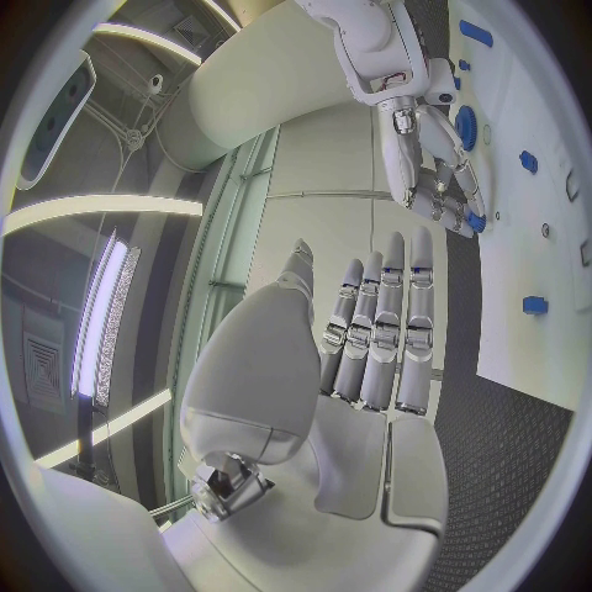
depth reading for the surface at column 237, row 222: 1.94 metres
distance the surface at column 271, row 138 to the surface at column 209, row 159: 0.90 metres
the surface at column 178, row 333 depth (from camera): 1.46 metres
estimated depth of the surface at column 209, row 159: 1.39 metres
